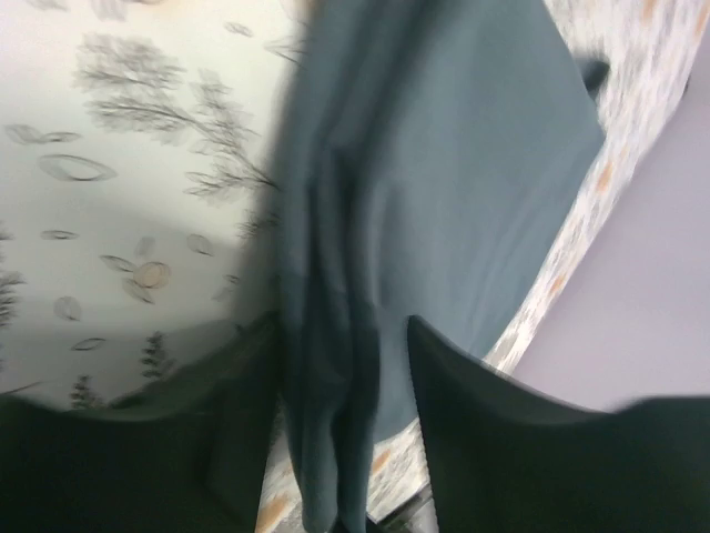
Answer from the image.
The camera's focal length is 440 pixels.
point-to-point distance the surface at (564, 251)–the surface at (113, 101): 555 mm.
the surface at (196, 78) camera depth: 91 mm.
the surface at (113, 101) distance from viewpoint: 81 mm.
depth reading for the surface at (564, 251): 538 mm.
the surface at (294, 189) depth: 116 mm.
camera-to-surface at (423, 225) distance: 141 mm.
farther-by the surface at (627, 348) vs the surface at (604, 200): 99 mm.
